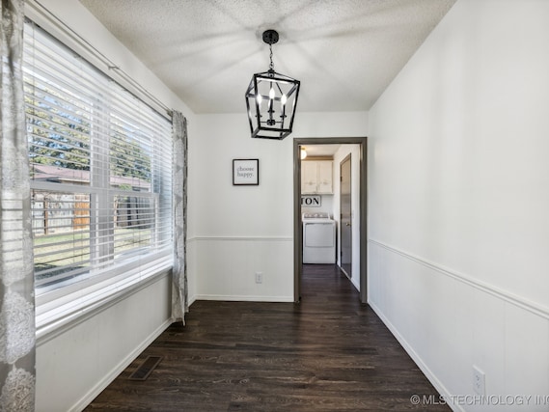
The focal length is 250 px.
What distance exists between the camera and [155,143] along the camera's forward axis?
2.45 meters

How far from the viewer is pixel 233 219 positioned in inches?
132

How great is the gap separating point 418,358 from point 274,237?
1.92 metres

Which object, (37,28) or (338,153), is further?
(338,153)

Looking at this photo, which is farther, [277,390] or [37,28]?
[277,390]

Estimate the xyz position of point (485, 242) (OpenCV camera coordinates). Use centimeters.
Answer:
(106, 18, 126)

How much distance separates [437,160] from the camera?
1.70m

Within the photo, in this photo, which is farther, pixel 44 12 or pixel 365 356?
pixel 365 356

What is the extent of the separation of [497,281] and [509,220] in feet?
1.00

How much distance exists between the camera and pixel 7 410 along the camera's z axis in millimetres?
1018

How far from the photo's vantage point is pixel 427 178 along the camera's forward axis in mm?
1820

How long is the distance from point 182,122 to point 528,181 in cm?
270

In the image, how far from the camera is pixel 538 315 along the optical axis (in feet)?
3.25

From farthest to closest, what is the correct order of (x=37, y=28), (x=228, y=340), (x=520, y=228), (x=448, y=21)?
(x=228, y=340)
(x=448, y=21)
(x=37, y=28)
(x=520, y=228)

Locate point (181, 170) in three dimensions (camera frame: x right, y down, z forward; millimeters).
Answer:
(-948, -365, 2613)

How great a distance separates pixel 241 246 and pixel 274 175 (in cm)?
103

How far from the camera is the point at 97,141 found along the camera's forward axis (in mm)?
1710

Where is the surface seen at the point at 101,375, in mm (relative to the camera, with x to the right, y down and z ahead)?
(-1154, 1136, 1711)

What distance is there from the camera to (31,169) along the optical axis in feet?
4.18

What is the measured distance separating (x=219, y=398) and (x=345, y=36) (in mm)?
2591

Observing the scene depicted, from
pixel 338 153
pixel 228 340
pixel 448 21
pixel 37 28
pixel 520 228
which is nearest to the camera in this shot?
pixel 520 228

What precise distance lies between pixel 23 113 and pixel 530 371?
7.78ft

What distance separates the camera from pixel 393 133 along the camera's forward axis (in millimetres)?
2452
